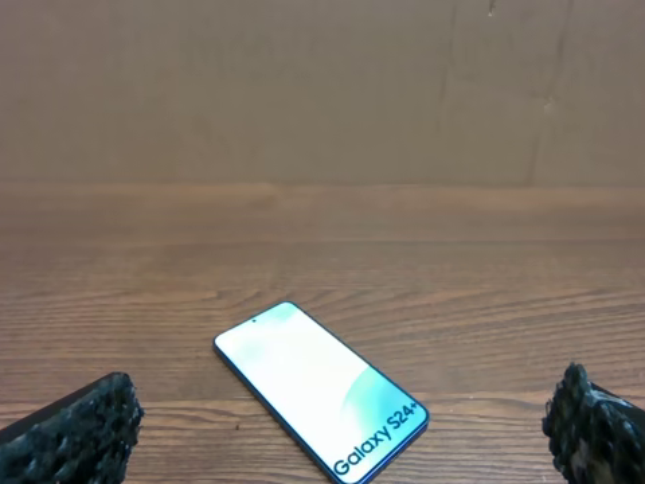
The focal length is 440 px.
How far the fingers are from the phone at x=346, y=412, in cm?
19.6 centimetres
